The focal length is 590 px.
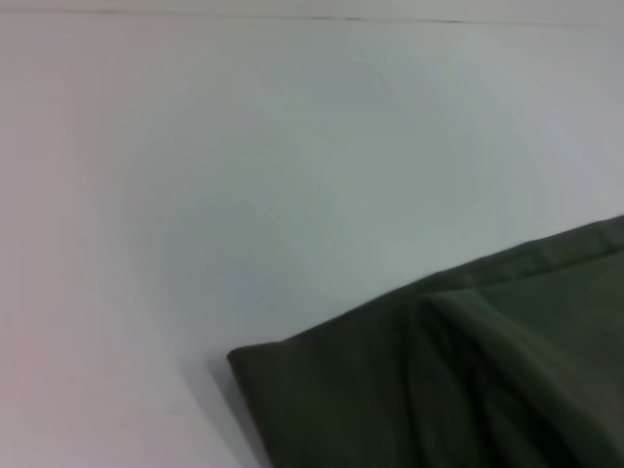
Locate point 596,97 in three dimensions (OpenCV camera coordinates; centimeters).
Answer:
(24.7, -11.9, 51.0)

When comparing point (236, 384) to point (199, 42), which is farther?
point (199, 42)

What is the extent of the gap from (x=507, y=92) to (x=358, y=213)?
8.73 inches

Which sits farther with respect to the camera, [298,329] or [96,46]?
[96,46]

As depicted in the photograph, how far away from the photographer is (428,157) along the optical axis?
359mm

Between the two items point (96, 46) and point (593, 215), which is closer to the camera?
point (96, 46)

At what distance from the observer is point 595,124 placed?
1.556 feet

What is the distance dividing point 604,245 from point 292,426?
246 mm

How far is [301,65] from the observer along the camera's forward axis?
1.230 feet

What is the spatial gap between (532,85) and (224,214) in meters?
0.324

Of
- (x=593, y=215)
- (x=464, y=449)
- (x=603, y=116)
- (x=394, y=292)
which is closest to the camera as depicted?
(x=464, y=449)

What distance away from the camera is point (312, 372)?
224 mm

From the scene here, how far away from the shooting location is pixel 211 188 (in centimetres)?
27.6

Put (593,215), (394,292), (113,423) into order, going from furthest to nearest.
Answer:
(593,215) → (394,292) → (113,423)

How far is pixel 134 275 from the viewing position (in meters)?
0.231

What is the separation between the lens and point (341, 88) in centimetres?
37.5

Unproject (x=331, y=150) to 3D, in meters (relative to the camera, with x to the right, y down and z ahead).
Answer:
(0.015, -0.048, 0.329)

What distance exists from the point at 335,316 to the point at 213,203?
0.076 m

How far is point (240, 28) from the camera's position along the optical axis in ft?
1.239

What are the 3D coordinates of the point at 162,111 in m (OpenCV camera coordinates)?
(-0.072, -0.064, 0.299)

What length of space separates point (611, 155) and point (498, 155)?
4.65 inches

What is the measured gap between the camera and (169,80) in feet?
1.041
